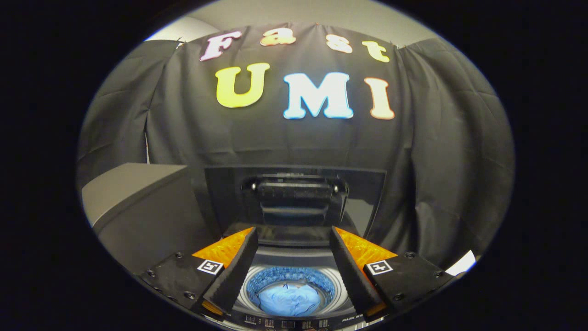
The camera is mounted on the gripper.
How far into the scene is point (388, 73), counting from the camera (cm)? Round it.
~60 centimeters

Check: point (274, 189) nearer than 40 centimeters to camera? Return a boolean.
true

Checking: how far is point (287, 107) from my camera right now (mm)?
~702 millimeters

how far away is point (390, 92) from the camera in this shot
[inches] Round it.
~25 inches

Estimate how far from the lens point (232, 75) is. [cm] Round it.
~63 centimeters

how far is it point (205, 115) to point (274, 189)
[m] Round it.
~0.75 meters

